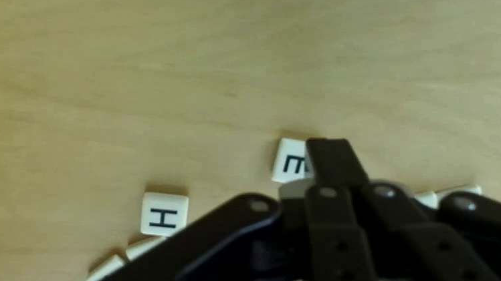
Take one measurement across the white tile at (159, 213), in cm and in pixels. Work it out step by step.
Real size ≈ 1.9 cm
Endpoints: (142, 212), (186, 217)
Apparent size = √((186 - 142)² + (217 - 212)²) = 44 px
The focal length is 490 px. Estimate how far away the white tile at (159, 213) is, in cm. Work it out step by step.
Distance from the camera = focal length · real size / apparent size = 490 · 1.9 / 44 = 21.2 cm
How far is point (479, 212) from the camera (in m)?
0.116
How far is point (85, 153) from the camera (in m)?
0.197
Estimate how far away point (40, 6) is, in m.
0.175
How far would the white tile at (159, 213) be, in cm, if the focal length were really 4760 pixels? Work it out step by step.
Distance from the camera = focal length · real size / apparent size = 4760 · 1.9 / 44 = 205.5 cm
